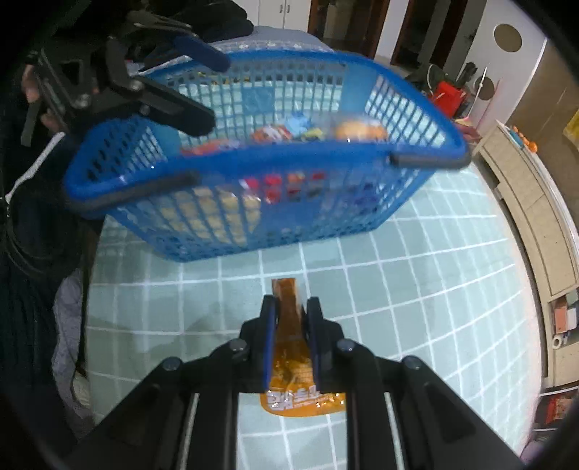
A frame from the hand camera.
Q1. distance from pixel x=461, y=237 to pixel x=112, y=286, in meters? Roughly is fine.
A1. 0.35

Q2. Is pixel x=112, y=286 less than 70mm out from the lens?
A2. no

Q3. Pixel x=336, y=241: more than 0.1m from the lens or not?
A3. yes

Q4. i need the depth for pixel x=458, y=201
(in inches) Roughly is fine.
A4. 9

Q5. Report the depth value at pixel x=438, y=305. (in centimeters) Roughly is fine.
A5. 16

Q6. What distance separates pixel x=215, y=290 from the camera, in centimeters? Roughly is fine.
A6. 15

